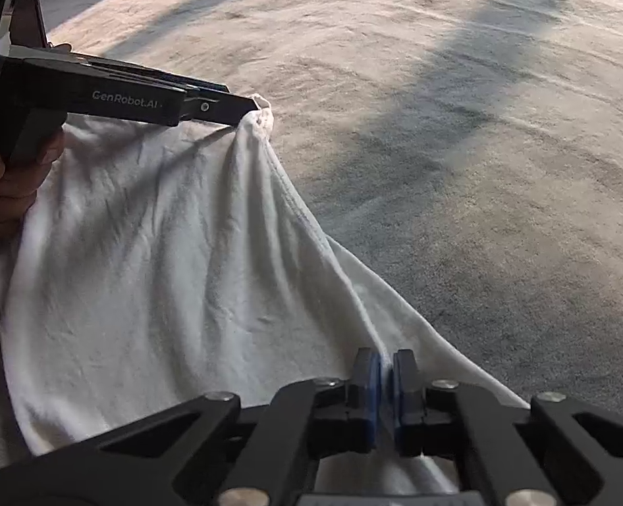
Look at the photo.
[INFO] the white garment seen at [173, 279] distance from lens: 20.9 cm
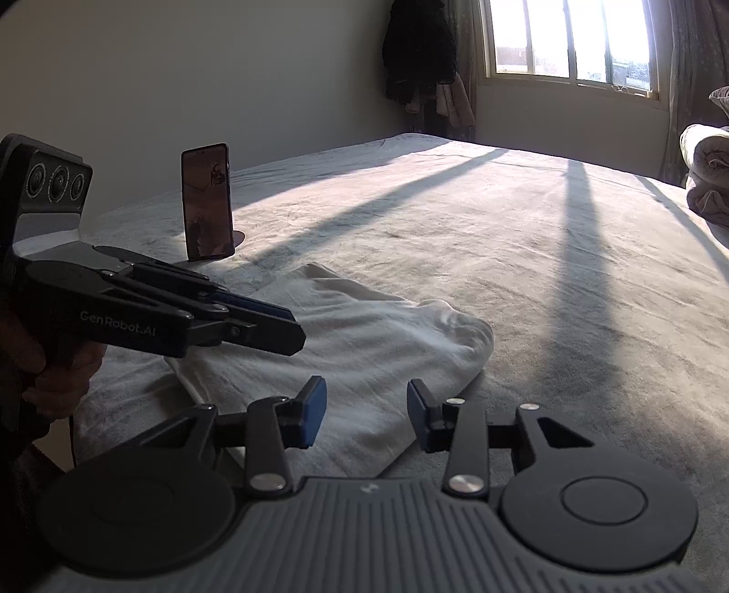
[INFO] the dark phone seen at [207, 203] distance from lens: 42.9 cm
